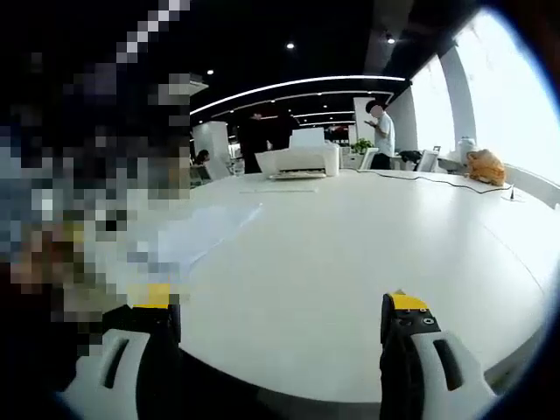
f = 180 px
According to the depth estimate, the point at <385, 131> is 214.8 cm from the camera.
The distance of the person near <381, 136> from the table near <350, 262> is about 275.9 cm.
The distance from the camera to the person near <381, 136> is 226.1 cm.
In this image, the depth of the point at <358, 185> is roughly 62.7 cm.
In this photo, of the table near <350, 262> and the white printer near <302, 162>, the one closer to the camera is the table.
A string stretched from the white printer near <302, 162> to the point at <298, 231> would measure 65.1 cm.
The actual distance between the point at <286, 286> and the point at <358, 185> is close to 54.6 cm.
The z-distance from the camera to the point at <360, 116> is 460.6 cm.
